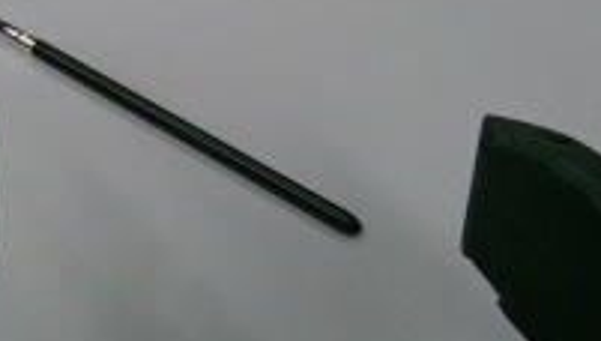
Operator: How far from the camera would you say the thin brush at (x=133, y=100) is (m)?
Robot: 0.193
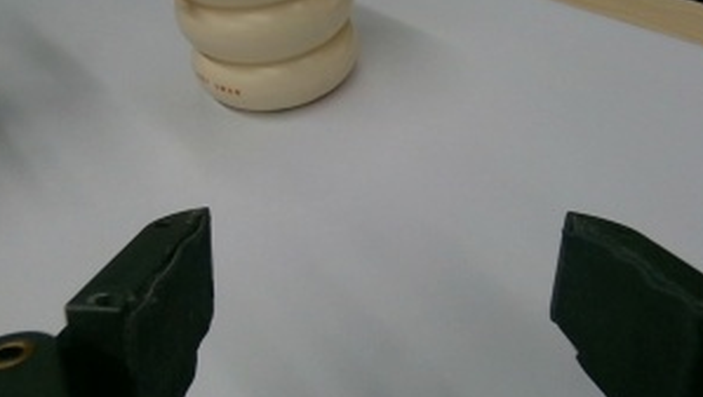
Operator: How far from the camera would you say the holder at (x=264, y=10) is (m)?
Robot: 0.256
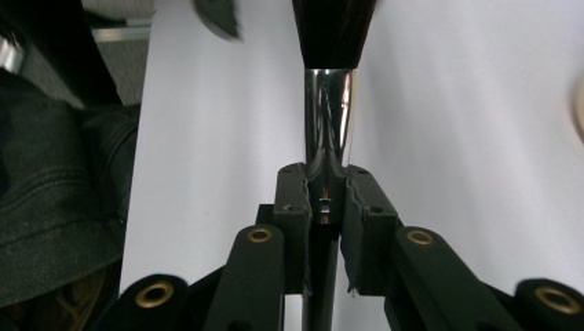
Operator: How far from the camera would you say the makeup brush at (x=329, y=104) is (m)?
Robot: 0.082
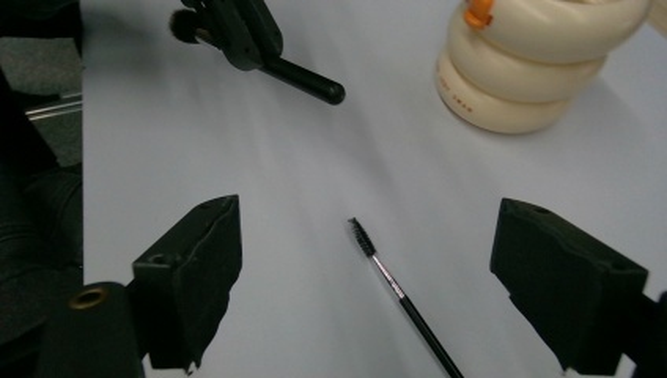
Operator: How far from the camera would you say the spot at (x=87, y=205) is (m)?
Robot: 0.232
